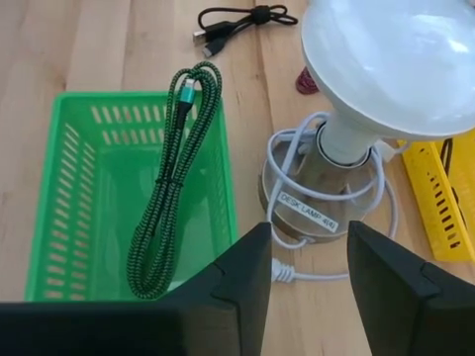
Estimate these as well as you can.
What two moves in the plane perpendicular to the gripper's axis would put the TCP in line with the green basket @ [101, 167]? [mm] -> Left 154 mm, down 24 mm
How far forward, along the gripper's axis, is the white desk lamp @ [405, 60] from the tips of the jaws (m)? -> 0.033 m
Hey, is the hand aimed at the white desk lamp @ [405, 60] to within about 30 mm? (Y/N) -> N
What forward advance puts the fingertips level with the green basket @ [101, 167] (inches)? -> 5.7 in
